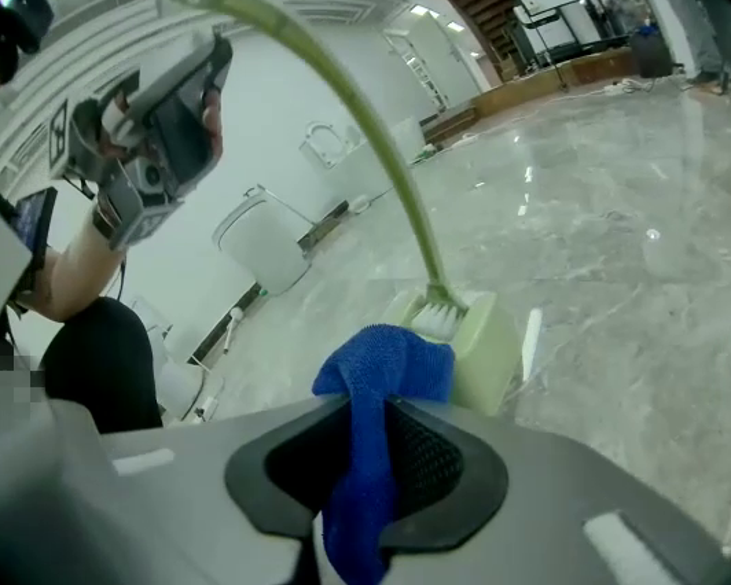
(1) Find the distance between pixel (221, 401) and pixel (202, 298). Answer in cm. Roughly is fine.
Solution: 123 centimeters
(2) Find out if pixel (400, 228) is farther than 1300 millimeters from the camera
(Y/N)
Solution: N
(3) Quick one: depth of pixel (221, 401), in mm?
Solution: 578 millimeters
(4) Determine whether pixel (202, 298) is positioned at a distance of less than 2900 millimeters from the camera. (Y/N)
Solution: Y
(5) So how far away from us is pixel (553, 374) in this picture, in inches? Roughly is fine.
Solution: 6 inches
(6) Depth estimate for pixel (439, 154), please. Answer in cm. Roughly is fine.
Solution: 141 centimeters
